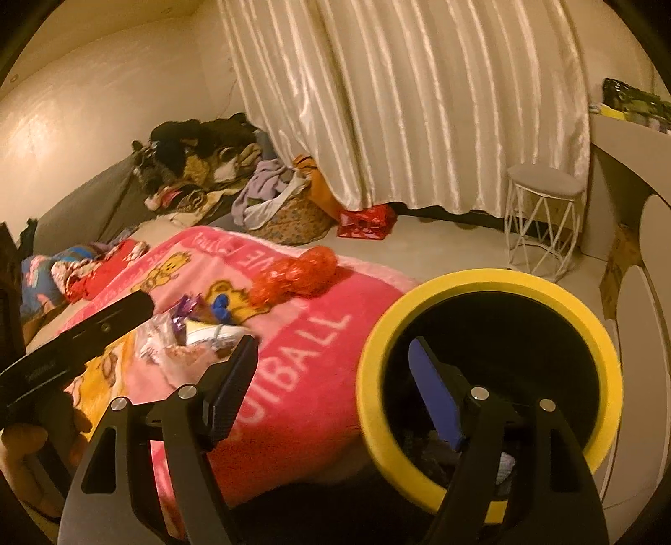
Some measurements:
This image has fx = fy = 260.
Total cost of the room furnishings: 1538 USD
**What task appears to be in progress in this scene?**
Someone appears to be using hand-held grippers to tidy up litter and place it in a bin.

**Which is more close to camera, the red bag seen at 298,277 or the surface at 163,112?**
The red bag seen at 298,277.

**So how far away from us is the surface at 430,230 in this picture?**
141 centimeters.

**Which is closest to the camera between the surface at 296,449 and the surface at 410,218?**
The surface at 296,449.

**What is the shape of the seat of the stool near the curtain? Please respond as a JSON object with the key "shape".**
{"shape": "round"}

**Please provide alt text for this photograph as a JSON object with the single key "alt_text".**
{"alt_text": "A wide-angle view of a cluttered room with a pink blanket, piled clothing and pale curtains, seen past black gripper jaws."}

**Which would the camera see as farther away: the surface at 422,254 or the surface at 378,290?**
The surface at 422,254.

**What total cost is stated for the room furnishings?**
The stated total cost of the room furnishings is 1538 USD.

